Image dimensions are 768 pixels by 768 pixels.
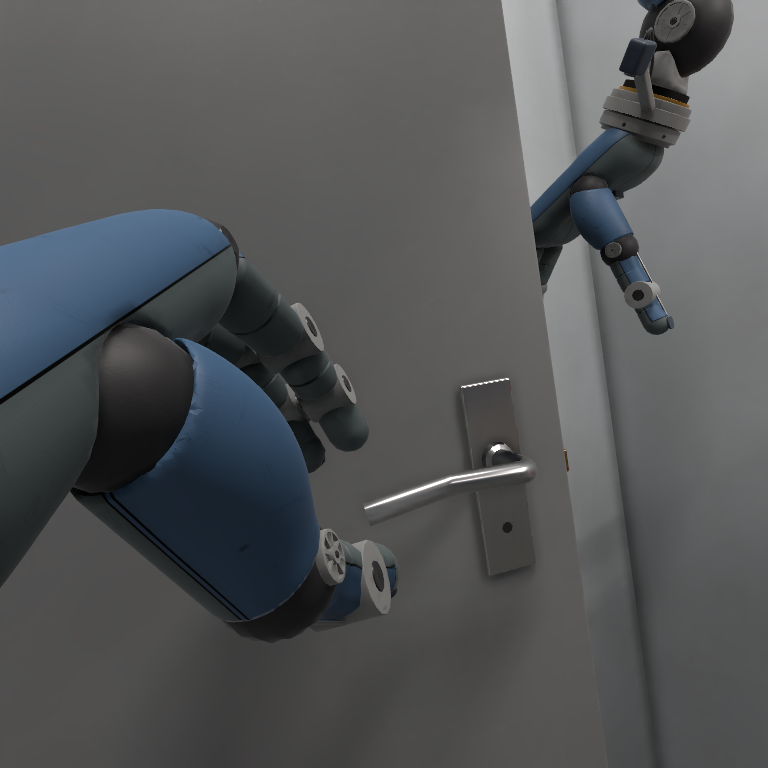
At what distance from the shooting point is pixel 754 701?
0.972 metres

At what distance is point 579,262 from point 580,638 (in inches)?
32.01

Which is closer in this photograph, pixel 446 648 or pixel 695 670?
pixel 446 648

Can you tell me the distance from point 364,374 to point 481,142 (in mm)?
199

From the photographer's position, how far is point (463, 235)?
0.390 m

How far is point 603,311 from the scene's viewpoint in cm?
107.4

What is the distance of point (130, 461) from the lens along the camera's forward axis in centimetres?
10.6

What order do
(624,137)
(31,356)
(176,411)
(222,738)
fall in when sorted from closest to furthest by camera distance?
1. (31,356)
2. (176,411)
3. (222,738)
4. (624,137)

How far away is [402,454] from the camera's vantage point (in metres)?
0.383

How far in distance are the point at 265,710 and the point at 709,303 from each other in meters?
0.948

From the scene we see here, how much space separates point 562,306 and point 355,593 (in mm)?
920

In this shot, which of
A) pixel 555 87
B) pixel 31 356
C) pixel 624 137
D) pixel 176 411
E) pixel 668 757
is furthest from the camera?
pixel 668 757

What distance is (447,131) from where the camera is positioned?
38.5cm

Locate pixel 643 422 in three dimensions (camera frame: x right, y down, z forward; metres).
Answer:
(0.530, 0.079, 1.047)

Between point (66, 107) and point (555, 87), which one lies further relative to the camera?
point (555, 87)

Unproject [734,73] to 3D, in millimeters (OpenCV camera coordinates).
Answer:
(573, -508, 839)

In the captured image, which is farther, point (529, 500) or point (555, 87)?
point (555, 87)

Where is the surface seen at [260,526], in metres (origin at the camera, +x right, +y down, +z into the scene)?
(-0.031, 0.035, 0.127)

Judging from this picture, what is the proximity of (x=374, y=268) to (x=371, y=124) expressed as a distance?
10.4cm

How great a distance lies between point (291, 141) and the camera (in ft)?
1.175

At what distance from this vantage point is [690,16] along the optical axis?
47.9 cm

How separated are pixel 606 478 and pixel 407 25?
950mm

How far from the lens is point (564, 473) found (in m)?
0.416
